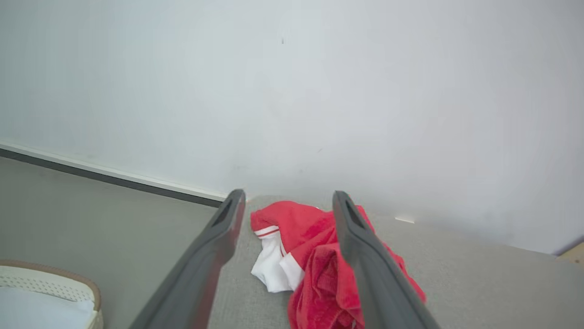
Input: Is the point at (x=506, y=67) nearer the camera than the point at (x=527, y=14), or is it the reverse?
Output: point at (x=527, y=14)
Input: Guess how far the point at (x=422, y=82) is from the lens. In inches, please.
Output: 20.4
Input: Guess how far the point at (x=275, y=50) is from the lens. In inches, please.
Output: 19.6
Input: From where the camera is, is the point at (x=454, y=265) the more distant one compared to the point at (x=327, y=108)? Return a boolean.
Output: False
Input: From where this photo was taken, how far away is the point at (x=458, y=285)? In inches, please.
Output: 16.0
